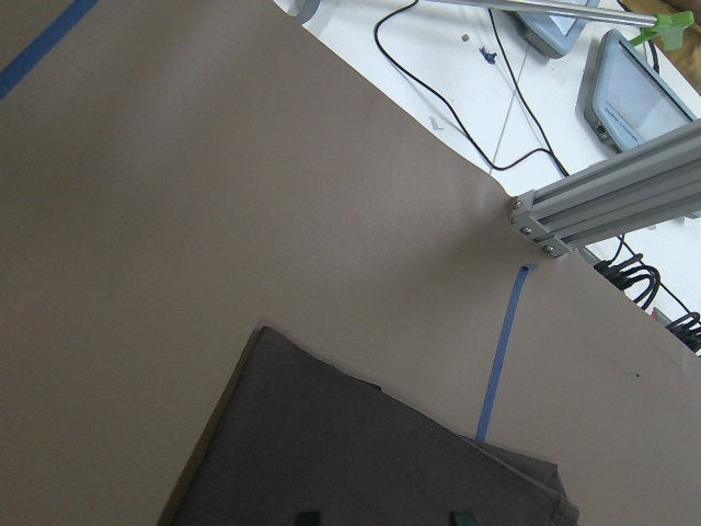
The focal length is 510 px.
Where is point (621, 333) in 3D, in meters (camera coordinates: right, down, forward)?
(0.285, 0.071, 0.535)

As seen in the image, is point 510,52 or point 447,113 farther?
point 510,52

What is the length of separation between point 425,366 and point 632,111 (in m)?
0.688

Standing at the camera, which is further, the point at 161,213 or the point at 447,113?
the point at 447,113

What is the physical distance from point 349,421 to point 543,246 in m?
0.265

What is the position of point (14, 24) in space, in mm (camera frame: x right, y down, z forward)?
(-198, -143, 298)

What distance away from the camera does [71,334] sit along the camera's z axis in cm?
27.6

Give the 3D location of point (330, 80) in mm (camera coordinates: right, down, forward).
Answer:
(-17, -150, 412)

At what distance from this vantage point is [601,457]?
47.3cm

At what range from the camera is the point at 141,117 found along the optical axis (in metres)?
0.325

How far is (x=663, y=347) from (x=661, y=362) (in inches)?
0.73

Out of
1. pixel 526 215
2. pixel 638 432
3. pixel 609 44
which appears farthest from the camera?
pixel 609 44

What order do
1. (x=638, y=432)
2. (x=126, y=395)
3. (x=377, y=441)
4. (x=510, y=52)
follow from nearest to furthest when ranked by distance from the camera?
(x=126, y=395), (x=377, y=441), (x=638, y=432), (x=510, y=52)

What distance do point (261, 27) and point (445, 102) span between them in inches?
12.20

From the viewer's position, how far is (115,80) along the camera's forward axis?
1.054 ft

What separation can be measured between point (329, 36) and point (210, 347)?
39.9 cm

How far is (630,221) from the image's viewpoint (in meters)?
0.418

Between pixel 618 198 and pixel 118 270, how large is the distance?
370mm

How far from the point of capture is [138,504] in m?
0.272

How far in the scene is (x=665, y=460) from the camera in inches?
20.58

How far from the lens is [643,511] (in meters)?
0.486

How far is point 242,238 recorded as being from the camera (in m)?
0.340

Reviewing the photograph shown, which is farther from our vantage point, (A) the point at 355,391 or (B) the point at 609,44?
(B) the point at 609,44
